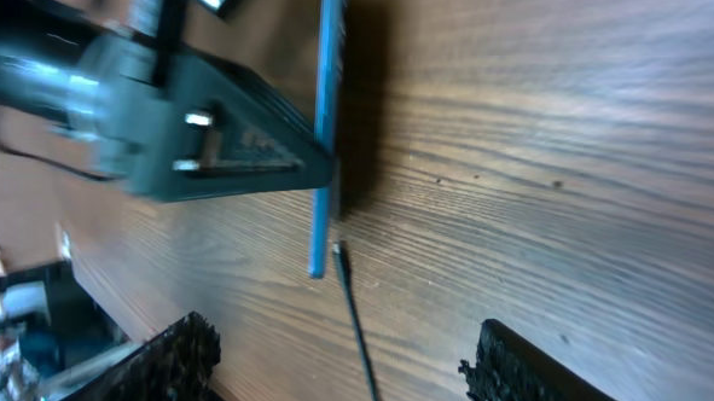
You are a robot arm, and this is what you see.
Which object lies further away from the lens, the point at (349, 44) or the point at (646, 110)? The point at (349, 44)
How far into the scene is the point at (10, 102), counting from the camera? 18.3 cm
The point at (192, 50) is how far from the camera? 15.6 cm
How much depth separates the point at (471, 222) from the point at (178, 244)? 25.5 cm
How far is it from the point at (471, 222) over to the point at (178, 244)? 37.8 cm
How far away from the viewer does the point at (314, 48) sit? 25.6 cm
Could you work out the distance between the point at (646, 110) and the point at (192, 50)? 18.1 cm
